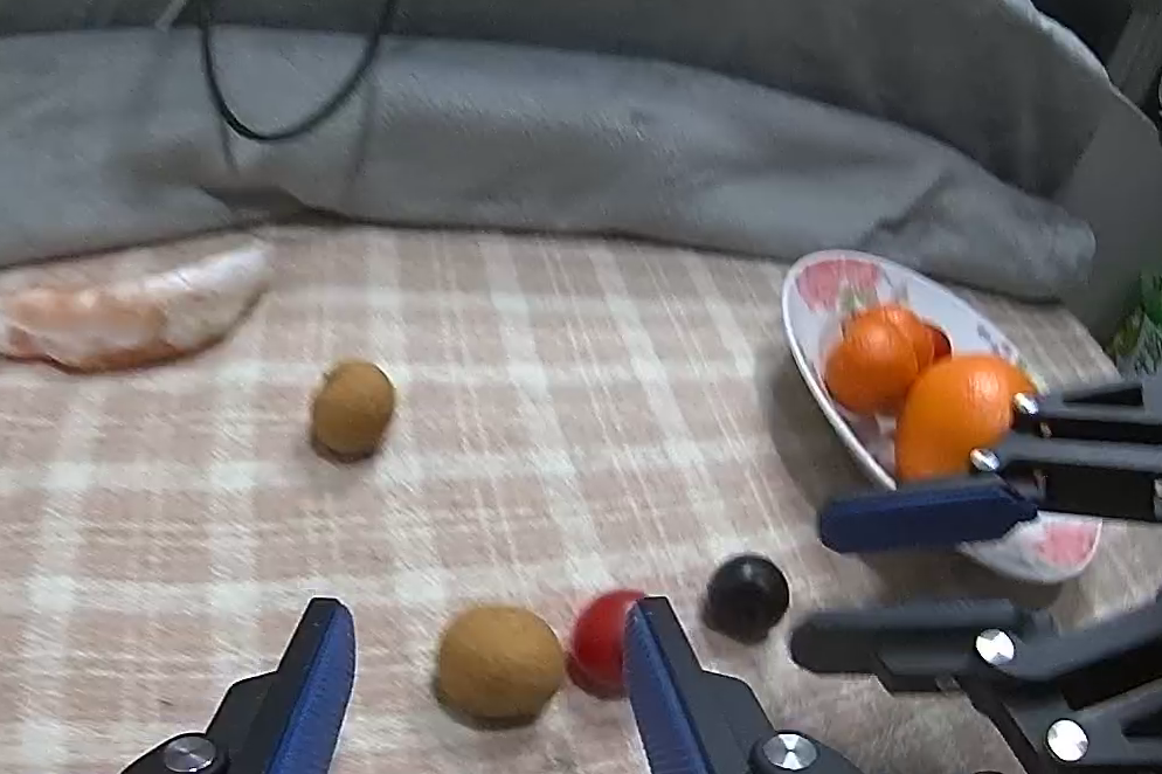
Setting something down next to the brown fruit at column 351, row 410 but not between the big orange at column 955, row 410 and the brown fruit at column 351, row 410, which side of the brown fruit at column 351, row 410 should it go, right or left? left
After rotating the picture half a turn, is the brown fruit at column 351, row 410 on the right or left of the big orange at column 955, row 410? right
